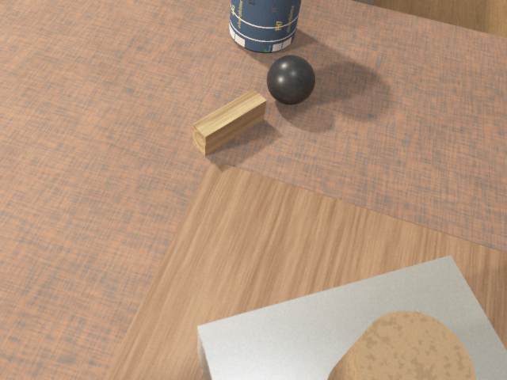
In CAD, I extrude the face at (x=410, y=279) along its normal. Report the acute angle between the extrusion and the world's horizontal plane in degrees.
90 deg
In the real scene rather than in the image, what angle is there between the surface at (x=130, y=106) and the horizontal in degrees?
0 deg
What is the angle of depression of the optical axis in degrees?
56 deg
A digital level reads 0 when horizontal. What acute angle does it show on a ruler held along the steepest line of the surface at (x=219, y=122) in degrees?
1 deg
